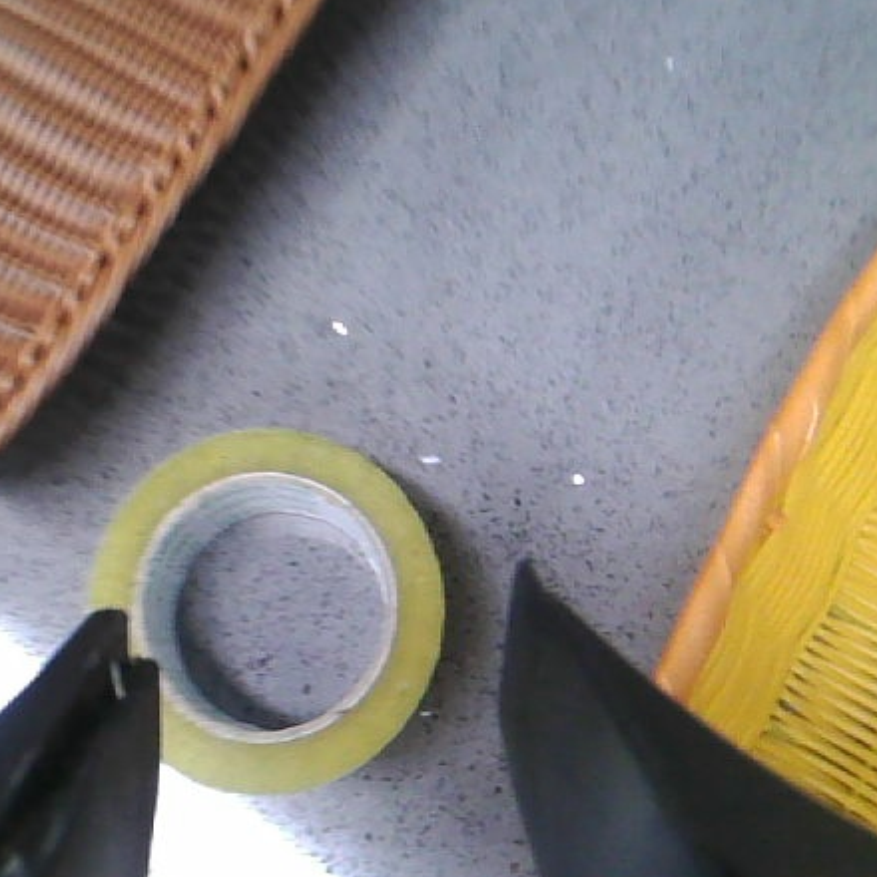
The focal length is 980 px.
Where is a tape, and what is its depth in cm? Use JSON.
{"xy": [238, 477], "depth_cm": 31.6}
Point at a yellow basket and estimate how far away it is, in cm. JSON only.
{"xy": [810, 646], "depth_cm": 31.9}
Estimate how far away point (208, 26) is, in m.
0.410
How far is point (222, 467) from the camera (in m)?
0.317
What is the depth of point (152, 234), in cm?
32.7
